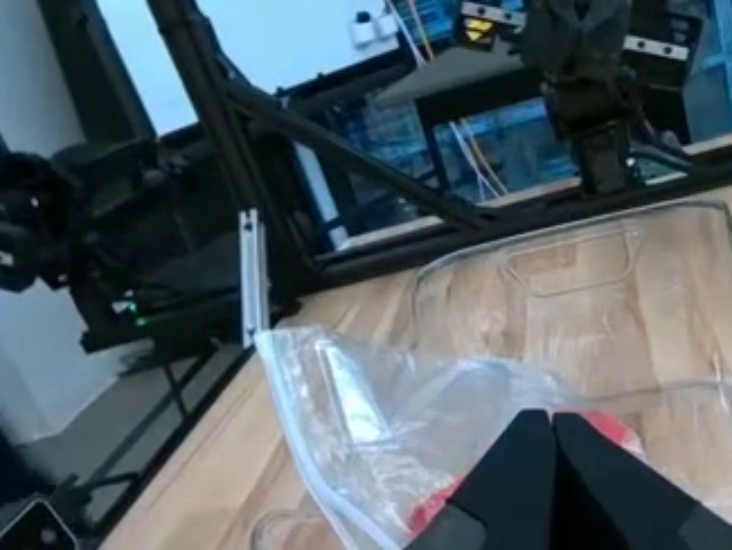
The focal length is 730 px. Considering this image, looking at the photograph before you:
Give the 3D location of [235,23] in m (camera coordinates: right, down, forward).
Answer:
(-0.553, -1.104, 3.412)

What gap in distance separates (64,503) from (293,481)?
147 millimetres

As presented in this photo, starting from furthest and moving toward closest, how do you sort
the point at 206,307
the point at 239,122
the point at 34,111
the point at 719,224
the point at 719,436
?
the point at 34,111, the point at 206,307, the point at 239,122, the point at 719,224, the point at 719,436

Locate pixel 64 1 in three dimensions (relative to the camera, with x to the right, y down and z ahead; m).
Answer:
(-1.154, -1.064, 3.129)

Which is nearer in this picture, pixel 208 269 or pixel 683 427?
pixel 683 427

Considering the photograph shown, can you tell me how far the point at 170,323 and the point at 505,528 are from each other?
892mm

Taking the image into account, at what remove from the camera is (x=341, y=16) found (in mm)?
3490

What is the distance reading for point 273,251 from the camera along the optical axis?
0.838 metres

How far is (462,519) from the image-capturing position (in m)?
0.069

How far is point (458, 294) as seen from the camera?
677 mm

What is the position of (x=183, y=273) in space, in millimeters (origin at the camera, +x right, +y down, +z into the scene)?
(-217, 0, 940)

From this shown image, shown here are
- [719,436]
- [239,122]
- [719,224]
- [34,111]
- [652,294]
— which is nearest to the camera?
[719,436]

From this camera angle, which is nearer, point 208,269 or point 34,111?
point 208,269

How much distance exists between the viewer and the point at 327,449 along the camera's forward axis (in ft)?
0.972

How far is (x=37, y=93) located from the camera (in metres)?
3.344

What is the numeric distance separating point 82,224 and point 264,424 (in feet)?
1.399

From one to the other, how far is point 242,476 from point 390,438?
22.8cm

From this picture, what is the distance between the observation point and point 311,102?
3.559m

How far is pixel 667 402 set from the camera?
0.393 metres

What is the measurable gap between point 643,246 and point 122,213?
1.918 ft

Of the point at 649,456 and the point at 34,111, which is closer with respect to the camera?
the point at 649,456

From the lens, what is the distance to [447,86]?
1.100 m

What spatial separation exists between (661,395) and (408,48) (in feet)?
10.970
